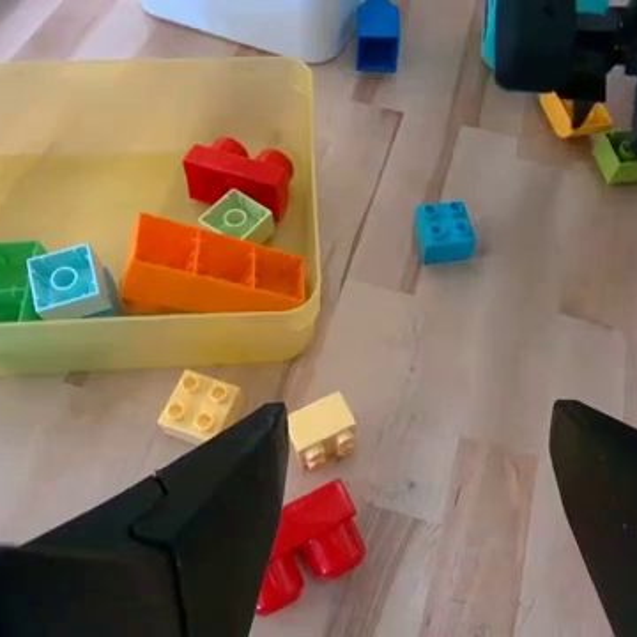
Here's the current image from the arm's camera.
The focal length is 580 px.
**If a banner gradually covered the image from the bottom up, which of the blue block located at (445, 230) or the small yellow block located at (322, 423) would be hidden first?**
The small yellow block.

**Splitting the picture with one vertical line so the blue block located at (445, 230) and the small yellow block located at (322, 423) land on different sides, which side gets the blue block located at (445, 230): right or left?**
Right.

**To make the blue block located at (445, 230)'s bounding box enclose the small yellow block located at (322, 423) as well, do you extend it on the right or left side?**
Left.

